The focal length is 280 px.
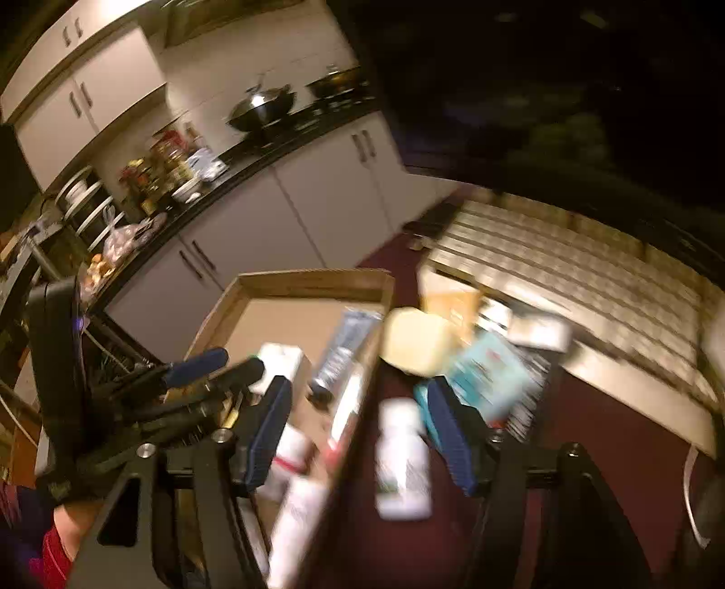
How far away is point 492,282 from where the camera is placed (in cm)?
22.2

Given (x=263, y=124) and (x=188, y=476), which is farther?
(x=263, y=124)

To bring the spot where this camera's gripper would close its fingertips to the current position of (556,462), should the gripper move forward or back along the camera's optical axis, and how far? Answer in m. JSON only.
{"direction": "back", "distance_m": 0.068}

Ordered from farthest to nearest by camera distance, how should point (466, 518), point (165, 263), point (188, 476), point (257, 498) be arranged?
point (165, 263) → point (257, 498) → point (466, 518) → point (188, 476)

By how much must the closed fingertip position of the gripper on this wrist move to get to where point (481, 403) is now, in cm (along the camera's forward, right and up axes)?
(1.9, 7.1, -2.1)

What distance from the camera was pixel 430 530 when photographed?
0.457 ft

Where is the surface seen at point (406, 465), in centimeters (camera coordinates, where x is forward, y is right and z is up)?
(15.0, 2.9, -9.6)

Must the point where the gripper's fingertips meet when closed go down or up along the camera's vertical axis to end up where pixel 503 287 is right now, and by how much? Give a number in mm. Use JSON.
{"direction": "up", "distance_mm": 53}

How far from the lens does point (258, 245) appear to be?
36.99 inches

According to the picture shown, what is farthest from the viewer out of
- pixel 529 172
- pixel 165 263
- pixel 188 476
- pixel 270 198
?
pixel 270 198

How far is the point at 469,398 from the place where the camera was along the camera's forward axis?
0.516ft

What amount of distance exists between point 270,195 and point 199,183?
0.909 feet

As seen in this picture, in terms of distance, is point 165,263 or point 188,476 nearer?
point 188,476

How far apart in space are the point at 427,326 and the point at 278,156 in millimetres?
883

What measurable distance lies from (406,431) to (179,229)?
2.914 feet

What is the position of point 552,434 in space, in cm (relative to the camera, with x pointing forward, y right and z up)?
(15.0, 13.8, -9.1)

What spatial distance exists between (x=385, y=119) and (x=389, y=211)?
983 mm

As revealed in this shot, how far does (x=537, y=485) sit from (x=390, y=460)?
0.361 ft

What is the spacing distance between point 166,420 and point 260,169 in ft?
2.985

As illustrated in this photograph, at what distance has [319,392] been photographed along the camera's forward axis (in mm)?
212

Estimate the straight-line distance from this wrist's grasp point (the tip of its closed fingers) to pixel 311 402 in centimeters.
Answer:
10.6

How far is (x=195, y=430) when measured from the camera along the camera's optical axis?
107 mm

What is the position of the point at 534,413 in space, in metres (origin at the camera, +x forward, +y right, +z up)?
(0.140, 0.108, -0.066)

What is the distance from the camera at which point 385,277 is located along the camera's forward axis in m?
0.256

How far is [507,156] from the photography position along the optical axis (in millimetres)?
223

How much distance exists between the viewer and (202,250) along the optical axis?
2.676 feet

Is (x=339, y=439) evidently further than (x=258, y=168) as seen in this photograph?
No
